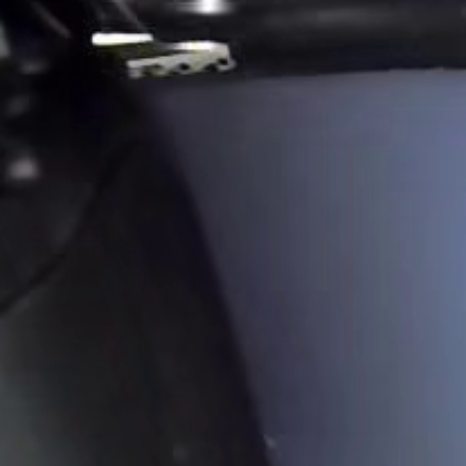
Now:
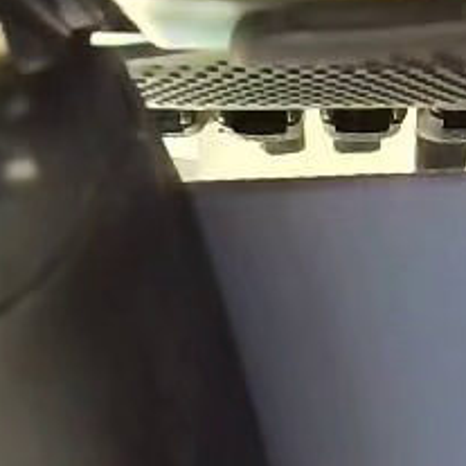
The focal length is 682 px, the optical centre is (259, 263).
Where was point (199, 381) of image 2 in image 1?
on the gripper
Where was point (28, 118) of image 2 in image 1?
on the gripper
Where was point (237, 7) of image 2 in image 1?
moved
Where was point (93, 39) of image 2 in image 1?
on the gripper
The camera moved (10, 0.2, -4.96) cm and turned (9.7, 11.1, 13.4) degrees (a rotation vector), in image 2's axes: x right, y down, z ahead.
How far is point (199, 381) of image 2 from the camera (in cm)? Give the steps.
In image 1: it moves with the camera, so can't triangulate
Depth by eye ≈ 6.8 cm
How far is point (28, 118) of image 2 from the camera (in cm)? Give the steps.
In image 1: it moves with the camera, so can't triangulate
Depth by eye ≈ 4.9 cm
